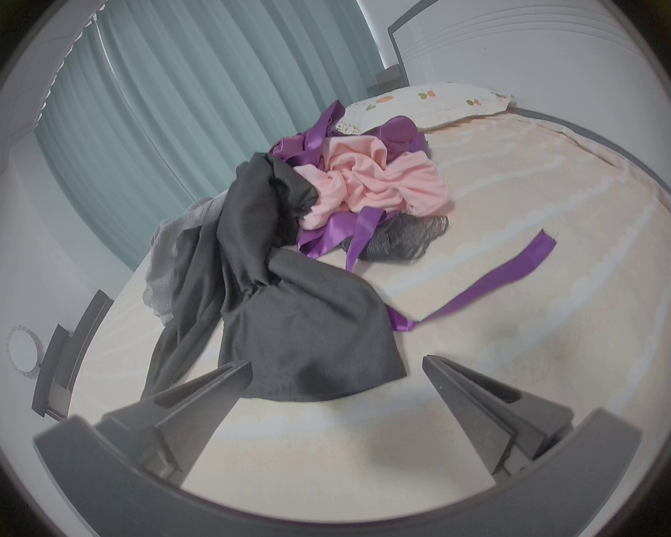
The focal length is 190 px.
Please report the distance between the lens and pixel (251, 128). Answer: About 102.3 centimetres.
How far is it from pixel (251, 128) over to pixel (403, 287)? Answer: About 144.2 centimetres.
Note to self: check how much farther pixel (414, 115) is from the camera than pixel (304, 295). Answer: About 18.6 centimetres.
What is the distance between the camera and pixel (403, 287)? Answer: About 13.8 centimetres.
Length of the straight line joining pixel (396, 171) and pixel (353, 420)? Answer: About 20.9 centimetres.
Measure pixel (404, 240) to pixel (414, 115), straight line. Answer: About 40.1 centimetres.
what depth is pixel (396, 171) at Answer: About 17.4 centimetres.
